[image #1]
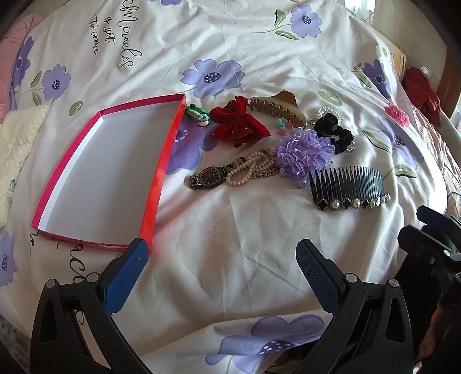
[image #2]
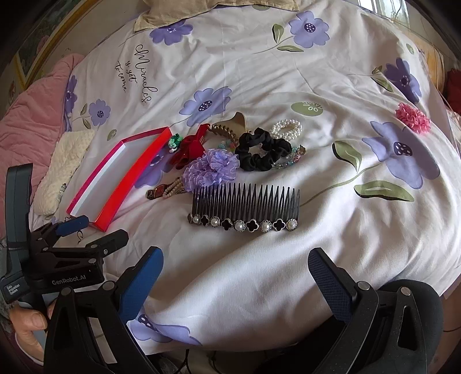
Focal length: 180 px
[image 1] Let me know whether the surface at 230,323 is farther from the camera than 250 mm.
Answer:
Nope.
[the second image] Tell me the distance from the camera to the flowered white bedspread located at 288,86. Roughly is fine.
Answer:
391 mm.
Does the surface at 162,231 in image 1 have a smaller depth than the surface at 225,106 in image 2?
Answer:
Yep.
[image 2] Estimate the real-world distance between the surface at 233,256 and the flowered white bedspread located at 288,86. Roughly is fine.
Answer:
448 mm.
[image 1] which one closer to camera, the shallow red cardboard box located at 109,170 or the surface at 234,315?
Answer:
The surface at 234,315.
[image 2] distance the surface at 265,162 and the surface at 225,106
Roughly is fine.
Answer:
281 mm.
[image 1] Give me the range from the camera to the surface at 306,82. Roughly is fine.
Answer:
345 mm.
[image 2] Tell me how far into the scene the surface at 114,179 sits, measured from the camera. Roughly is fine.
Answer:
361 mm.
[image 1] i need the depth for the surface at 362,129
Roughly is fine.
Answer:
273 mm.
